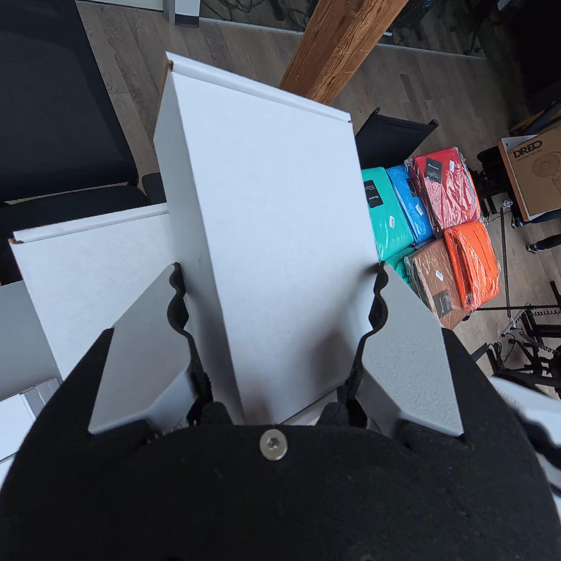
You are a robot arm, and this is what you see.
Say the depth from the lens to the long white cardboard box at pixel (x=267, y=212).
Estimated at 11.1 centimetres.

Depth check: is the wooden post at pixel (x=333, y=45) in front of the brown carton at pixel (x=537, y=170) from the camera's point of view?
yes

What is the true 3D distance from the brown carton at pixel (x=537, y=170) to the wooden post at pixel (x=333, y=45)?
~223.1 centimetres

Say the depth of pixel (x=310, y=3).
I'd estimate 233.9 centimetres.

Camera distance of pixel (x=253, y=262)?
Pixel (x=253, y=262) sits about 10.5 centimetres away.

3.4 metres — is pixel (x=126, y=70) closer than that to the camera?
yes

